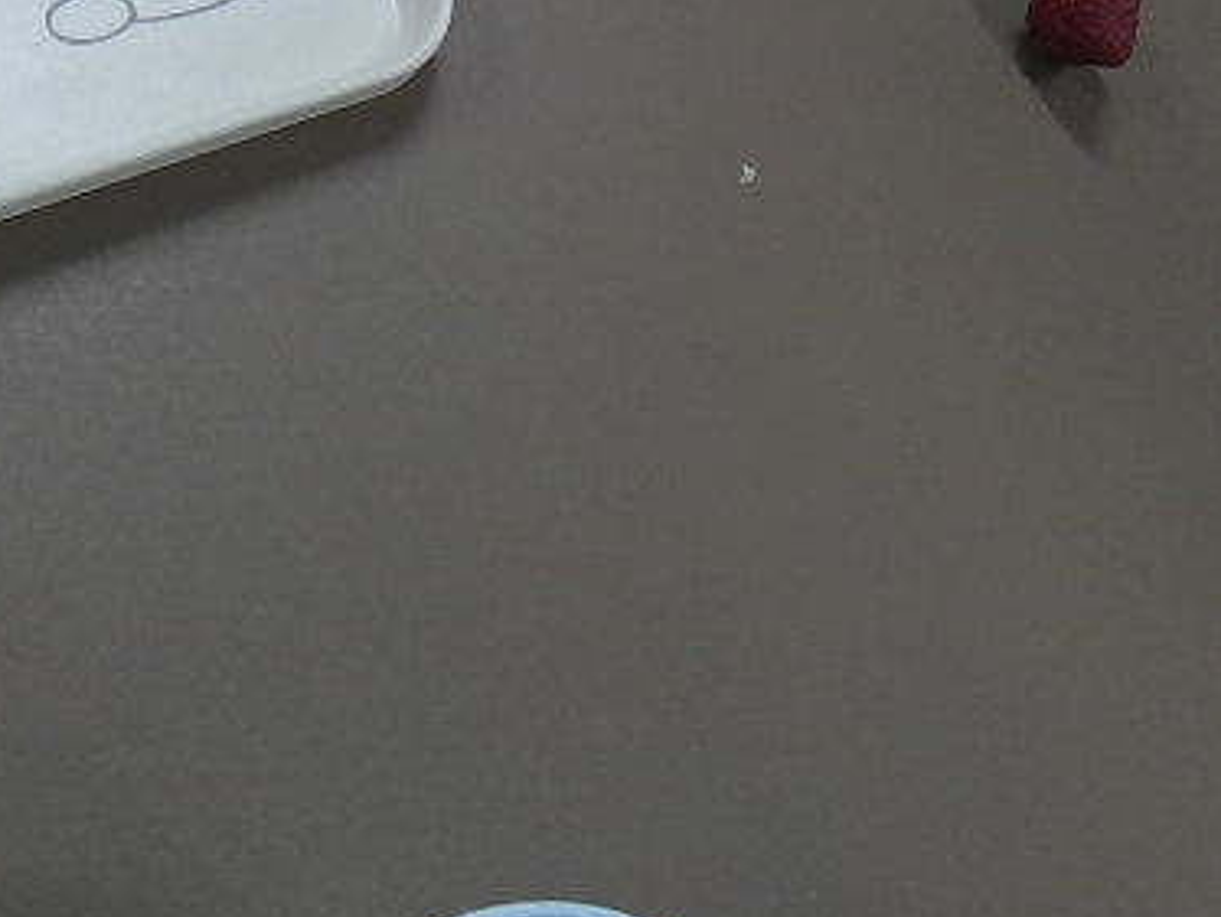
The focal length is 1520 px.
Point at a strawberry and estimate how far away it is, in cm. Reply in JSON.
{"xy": [1088, 8], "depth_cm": 42.5}
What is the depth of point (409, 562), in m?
0.289
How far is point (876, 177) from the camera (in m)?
0.393
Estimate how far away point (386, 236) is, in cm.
32.2
